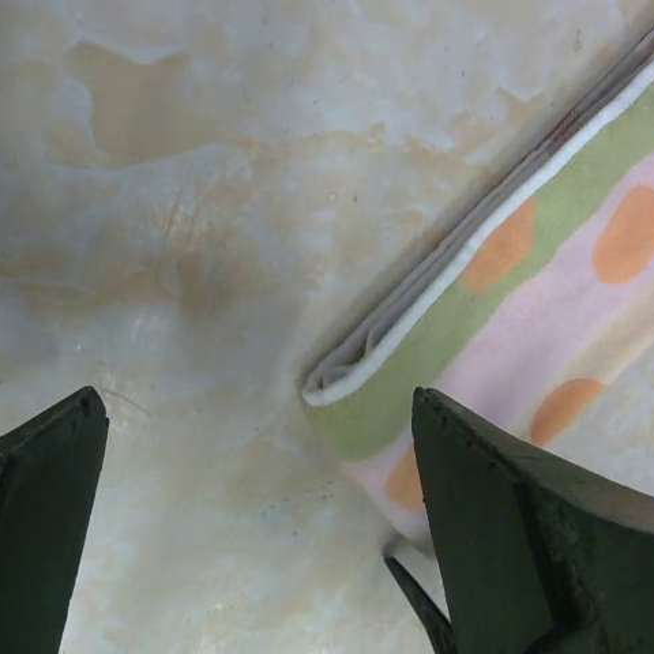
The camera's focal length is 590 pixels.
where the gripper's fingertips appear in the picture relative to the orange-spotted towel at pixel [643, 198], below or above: below
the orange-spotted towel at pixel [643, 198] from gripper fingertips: 210 mm
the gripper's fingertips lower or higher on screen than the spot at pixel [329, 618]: higher
